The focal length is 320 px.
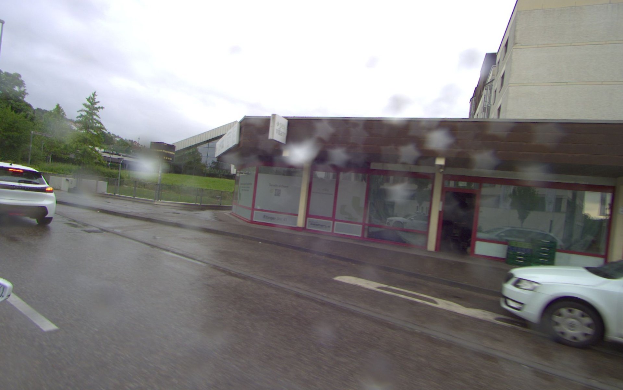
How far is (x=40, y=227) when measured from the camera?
8138mm

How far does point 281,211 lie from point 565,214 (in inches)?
396

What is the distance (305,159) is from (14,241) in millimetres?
8790

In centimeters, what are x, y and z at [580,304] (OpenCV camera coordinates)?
(366, 132, 437)

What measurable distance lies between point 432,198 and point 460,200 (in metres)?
7.60

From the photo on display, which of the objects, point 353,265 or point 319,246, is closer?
point 353,265

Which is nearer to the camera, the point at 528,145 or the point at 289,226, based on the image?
the point at 528,145

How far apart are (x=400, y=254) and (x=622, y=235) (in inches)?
254

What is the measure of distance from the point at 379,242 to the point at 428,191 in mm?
2540

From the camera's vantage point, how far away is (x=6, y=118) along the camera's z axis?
23.2 meters

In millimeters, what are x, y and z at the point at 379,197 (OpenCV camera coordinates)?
(2553, -250, 12363)

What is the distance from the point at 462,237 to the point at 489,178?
11.8ft

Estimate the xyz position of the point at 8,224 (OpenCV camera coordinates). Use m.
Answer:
(-7.13, 0.46, 7.50)

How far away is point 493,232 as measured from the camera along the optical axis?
1089 cm

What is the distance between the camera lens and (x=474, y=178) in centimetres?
1109

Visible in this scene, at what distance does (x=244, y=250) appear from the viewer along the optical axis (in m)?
8.26

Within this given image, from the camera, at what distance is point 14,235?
274 inches

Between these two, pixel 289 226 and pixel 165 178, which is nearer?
pixel 289 226

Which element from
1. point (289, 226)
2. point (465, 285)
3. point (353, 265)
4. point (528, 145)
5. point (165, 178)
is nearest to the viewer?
point (465, 285)

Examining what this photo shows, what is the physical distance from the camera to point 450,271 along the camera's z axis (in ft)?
26.3

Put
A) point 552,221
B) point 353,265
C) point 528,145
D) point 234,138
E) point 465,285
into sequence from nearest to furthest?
point 465,285
point 353,265
point 528,145
point 552,221
point 234,138

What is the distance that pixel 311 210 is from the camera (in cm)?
1328

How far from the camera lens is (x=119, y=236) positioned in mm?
8458
